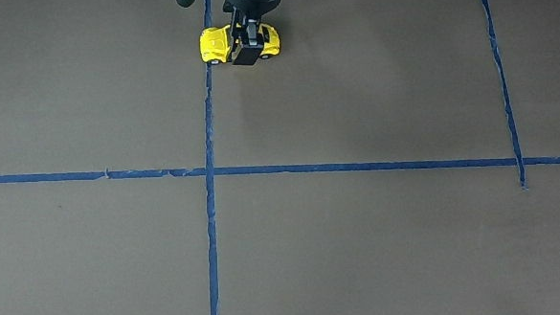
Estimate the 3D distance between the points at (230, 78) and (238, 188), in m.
0.151
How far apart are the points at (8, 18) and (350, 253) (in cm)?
55.7
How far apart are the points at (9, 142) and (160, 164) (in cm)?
19.5
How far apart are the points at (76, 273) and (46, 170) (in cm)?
13.4
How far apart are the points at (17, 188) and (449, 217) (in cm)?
53.5
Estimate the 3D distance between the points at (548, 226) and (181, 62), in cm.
51.3
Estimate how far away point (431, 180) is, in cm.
84.4
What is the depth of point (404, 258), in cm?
80.1
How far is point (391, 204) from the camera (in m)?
0.821
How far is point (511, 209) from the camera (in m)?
0.833
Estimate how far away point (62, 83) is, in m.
0.877
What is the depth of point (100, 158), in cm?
83.8
